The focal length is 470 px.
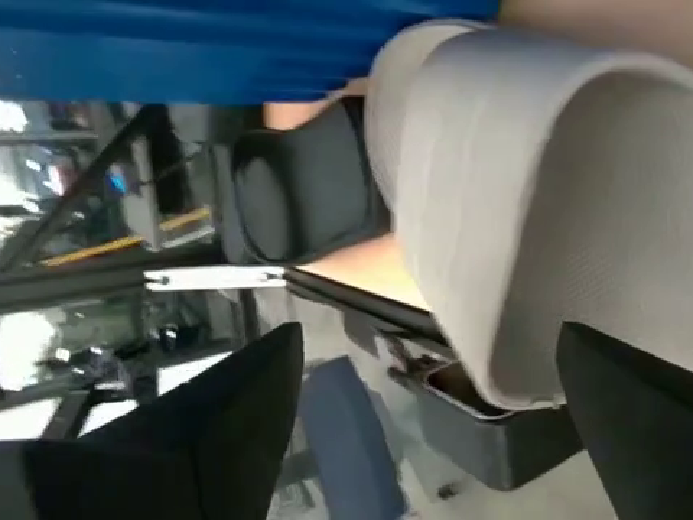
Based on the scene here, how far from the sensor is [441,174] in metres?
0.14

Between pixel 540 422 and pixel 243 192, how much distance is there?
1.076ft

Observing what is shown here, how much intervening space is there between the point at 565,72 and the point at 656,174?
6.0cm

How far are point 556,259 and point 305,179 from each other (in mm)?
201

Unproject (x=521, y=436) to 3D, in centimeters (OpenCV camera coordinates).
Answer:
(5.9, 6.0, 15.3)

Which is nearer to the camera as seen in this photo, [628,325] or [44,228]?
[628,325]

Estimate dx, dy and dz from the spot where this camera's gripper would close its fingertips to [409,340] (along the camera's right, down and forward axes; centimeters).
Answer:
(1.6, 2.9, 17.0)

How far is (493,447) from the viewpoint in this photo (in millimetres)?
152

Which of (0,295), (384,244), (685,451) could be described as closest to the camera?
(685,451)

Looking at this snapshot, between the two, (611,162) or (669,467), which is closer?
(669,467)

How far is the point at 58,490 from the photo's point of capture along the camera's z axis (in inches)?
1.57

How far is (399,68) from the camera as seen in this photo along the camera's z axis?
0.662 ft

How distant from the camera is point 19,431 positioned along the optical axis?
108.23 inches

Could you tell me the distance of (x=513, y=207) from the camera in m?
0.11

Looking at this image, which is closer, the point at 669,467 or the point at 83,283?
the point at 669,467

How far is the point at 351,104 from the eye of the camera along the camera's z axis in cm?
26.1

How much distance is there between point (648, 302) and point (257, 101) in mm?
256

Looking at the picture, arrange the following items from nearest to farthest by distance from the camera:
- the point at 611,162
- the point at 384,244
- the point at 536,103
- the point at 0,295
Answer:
the point at 536,103 → the point at 611,162 → the point at 384,244 → the point at 0,295

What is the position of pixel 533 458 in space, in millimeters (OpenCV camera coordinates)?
(64, 68, 155)

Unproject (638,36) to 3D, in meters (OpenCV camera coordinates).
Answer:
(0.089, -0.068, 0.134)

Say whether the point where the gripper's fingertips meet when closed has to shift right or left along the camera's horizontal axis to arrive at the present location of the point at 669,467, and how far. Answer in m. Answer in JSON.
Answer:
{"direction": "right", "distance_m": 0.027}

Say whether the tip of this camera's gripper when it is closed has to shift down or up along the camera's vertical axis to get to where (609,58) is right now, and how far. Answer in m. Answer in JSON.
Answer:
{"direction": "up", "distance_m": 0.060}

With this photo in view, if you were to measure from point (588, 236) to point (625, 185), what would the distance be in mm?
19

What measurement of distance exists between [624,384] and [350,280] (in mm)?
266

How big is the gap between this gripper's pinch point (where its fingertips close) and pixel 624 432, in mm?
42

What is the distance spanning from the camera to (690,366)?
0.13m

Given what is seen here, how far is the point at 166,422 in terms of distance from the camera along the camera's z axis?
0.213 feet
